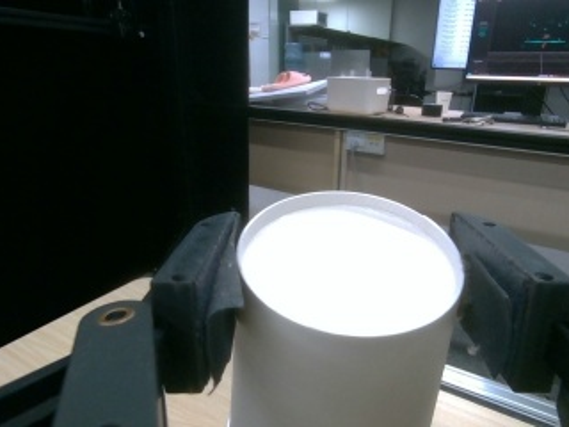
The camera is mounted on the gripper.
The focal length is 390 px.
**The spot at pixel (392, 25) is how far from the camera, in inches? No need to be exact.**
~162 in

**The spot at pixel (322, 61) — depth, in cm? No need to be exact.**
~462 cm

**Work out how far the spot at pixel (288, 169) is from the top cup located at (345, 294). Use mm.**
~1860 mm

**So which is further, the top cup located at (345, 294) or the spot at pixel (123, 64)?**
the spot at pixel (123, 64)

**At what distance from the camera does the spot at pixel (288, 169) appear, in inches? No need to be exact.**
~76 in

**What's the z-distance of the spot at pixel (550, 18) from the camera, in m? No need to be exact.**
~1.42 m

